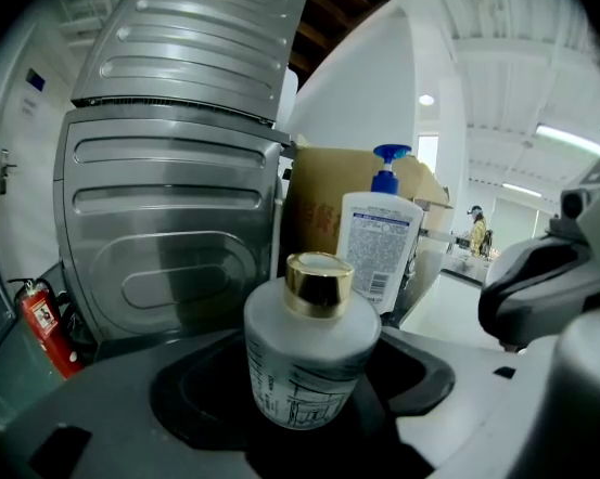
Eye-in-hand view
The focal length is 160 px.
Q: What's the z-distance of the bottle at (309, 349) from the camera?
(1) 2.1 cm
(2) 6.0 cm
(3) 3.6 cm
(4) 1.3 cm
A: 2
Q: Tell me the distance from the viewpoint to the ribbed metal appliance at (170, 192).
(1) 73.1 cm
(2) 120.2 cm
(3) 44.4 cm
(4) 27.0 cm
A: 4
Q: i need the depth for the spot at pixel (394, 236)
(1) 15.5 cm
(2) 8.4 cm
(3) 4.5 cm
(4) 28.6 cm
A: 1
